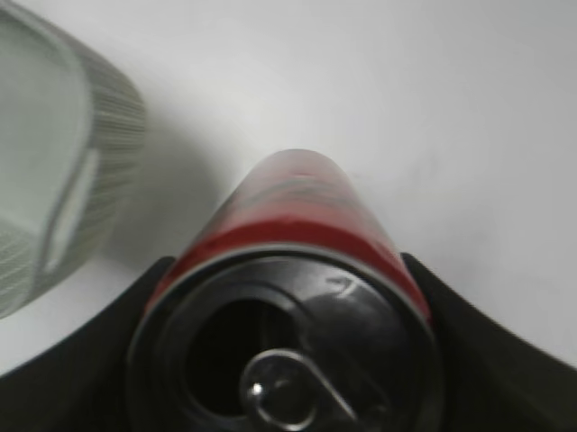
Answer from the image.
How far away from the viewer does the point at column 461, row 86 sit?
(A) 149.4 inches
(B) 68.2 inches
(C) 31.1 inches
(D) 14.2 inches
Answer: (D) 14.2 inches
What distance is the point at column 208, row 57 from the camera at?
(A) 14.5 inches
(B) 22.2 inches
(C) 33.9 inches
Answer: (A) 14.5 inches
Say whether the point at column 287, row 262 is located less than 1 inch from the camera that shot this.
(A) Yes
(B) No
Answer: (B) No
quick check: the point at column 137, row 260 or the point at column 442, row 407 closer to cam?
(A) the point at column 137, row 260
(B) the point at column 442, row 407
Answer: (B) the point at column 442, row 407
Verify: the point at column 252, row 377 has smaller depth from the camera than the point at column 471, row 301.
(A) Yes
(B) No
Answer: (A) Yes
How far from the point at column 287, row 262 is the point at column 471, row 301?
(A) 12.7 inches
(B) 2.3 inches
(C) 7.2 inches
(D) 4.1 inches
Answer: (A) 12.7 inches
